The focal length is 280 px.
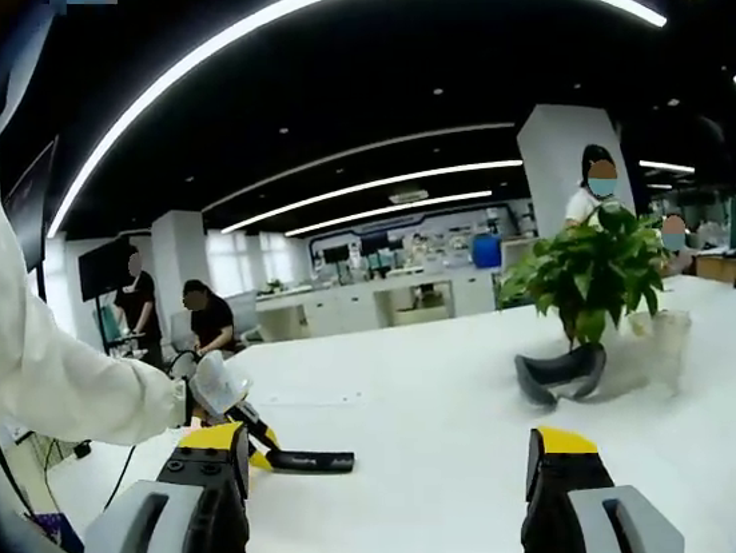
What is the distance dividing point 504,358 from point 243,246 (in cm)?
477.3

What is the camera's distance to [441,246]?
13.258ft

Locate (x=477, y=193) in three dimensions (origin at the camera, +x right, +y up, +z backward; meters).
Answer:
(1.725, 1.360, -4.138)

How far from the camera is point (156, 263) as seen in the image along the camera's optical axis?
329.2cm

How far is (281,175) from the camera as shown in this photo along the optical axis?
3.447 m

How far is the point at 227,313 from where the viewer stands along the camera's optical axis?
6.817ft

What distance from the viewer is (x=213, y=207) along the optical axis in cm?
381.6

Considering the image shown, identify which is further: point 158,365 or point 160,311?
point 160,311

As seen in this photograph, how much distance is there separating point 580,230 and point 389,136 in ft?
9.726

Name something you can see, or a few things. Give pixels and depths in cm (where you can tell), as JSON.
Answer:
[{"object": "clear cup", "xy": [668, 338]}, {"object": "potted green plant", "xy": [591, 278], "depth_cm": 34.9}]

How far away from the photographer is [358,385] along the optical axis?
2.134ft

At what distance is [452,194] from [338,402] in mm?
4177

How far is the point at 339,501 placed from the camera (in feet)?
0.919

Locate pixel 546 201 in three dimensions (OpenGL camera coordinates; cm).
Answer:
(188.9, 84.6, -250.6)

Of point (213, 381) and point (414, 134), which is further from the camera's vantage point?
point (414, 134)

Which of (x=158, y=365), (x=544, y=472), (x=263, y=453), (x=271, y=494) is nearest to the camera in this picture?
(x=544, y=472)

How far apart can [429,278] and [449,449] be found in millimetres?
2392

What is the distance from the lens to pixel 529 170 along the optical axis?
2.765 m
